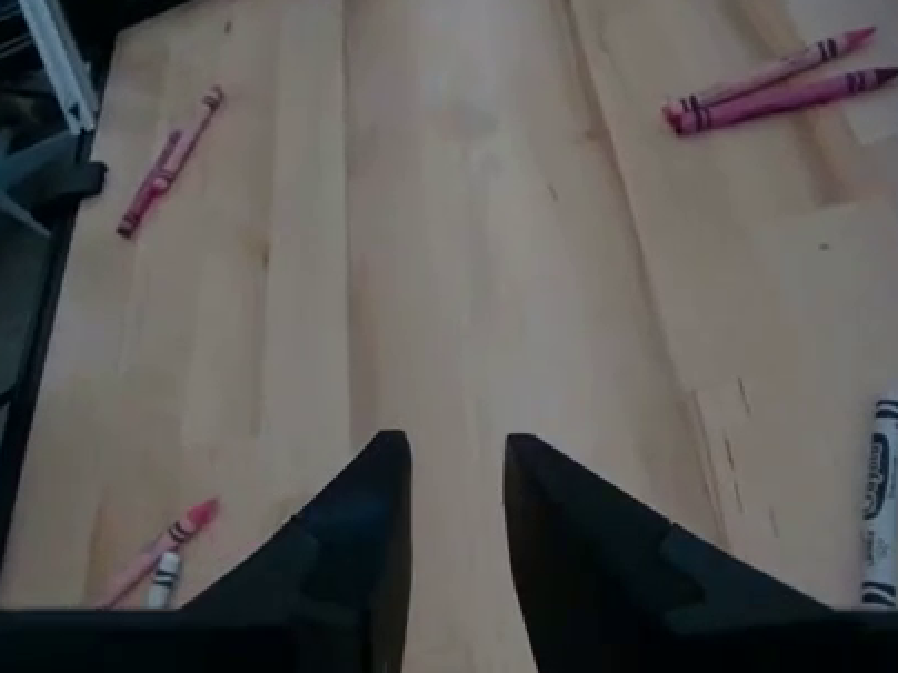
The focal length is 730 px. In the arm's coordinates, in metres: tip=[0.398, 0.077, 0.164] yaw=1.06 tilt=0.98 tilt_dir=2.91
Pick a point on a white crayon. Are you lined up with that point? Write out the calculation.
White crayon: pixel (881, 496)
Going straight down, the gripper lands at: (619, 644)
Error right in the picture ~ 0.090 m
Error up in the picture ~ 0.038 m
Picture right, in the arm's axes = (cos(yaw), sin(yaw)) = (cos(1.06), sin(1.06)) = (0.489, 0.872)
Picture up, in the arm's axes = (-sin(yaw), cos(yaw)) = (-0.872, 0.489)
Move = error right * picture right + error up * picture up = 0.090 * (0.489, 0.872) + 0.038 * (-0.872, 0.489) = (0.011, 0.097) m
Target = tip + move = (0.398, 0.077) + (0.011, 0.097) = (0.409, 0.174) m
Distance to move = sqrt(0.011**2 + 0.097**2) = 0.098 m
Lined up (within 0.02 m)? 0.098 >= 0.02, so no
